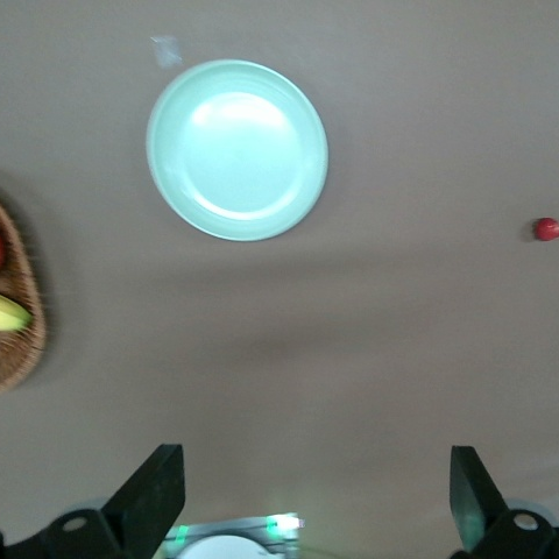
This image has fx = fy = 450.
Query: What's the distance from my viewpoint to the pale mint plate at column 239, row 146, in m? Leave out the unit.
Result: 0.528
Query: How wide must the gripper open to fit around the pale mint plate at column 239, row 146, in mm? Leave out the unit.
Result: 199
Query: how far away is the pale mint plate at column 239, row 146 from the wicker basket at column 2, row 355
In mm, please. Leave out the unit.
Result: 384
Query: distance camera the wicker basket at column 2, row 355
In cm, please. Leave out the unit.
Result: 54.3
